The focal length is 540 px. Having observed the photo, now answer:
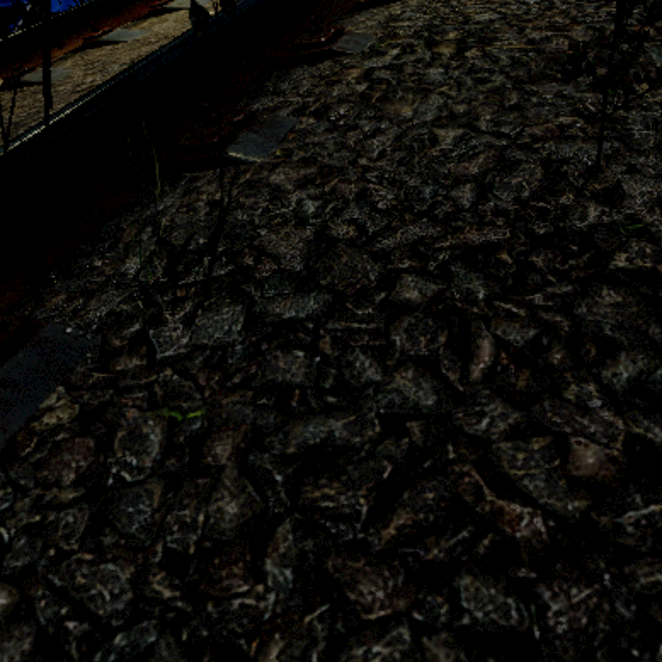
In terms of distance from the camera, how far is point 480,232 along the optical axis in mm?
863

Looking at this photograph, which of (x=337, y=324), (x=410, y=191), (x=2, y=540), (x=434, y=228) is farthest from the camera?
(x=410, y=191)

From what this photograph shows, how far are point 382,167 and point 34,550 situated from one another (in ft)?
2.73

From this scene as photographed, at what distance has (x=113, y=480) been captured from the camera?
64 centimetres

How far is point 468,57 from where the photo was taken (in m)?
1.42

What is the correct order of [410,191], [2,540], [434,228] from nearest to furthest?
[2,540]
[434,228]
[410,191]

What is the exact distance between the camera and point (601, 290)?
724mm

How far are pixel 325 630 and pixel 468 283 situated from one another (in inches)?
19.4

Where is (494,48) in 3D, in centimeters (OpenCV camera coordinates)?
(45, -77, 144)

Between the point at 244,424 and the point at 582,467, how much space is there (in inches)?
15.1

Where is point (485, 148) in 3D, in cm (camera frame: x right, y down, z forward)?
(31, -36, 105)

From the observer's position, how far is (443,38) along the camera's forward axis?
1.56 m

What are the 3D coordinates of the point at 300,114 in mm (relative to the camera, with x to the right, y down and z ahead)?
(-68, -525, 1326)

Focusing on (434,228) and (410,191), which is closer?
(434,228)

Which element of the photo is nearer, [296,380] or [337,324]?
[296,380]

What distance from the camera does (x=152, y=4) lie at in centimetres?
383

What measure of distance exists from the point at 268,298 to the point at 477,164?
50 centimetres

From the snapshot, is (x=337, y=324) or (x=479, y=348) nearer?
(x=479, y=348)

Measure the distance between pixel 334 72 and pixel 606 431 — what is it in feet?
4.22

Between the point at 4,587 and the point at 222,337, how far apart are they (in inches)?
14.5

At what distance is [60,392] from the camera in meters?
0.76

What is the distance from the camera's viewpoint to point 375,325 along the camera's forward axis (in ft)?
2.46

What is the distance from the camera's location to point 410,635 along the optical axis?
468mm
